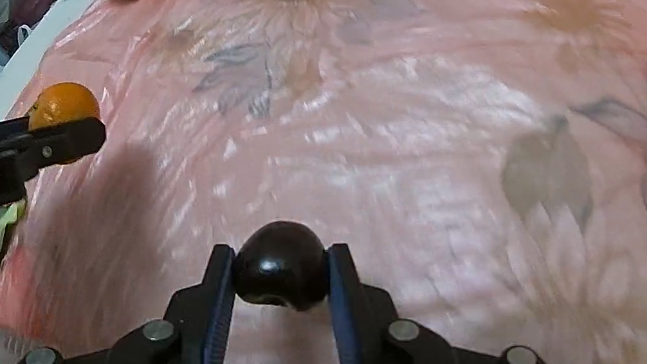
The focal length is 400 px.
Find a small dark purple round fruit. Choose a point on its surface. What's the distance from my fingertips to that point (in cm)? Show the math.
Where the fingertips would meet: pixel (283, 262), depth ≈ 12.9 cm
Small dark purple round fruit: pixel (282, 266), depth ≈ 10.7 cm
Ahead = object depth - fingertip depth = 10.7 - 12.9 = -2.2 cm
Right of the fingertips ≈ -0.1 cm
Down from the fingertips ≈ -0.5 cm
Distance = sqrt(ahead^2 + right^2 + down^2) = sqrt((-2.2)^2 + (-0.1)^2 + (-0.5)^2) = 2.3 cm
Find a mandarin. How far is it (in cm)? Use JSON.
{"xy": [64, 105], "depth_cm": 18.0}
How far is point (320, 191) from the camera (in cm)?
18.5
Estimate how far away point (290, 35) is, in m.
0.25
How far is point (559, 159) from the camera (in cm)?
14.5
